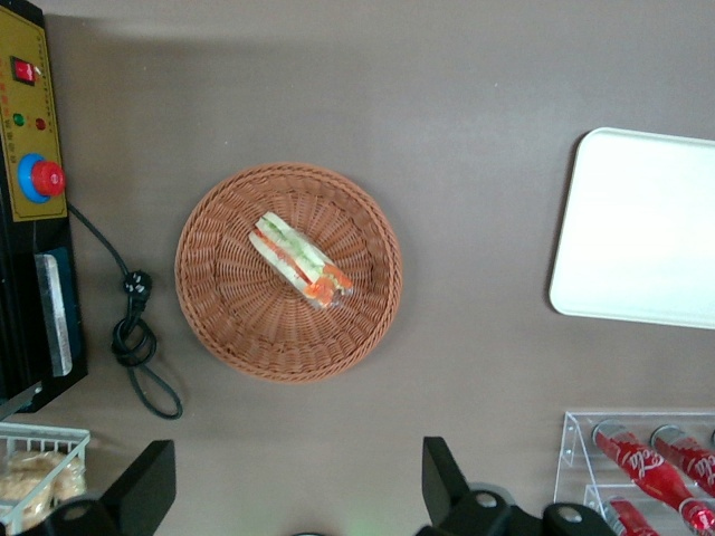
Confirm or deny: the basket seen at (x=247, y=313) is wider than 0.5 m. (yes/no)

no

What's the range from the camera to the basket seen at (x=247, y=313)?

616 mm

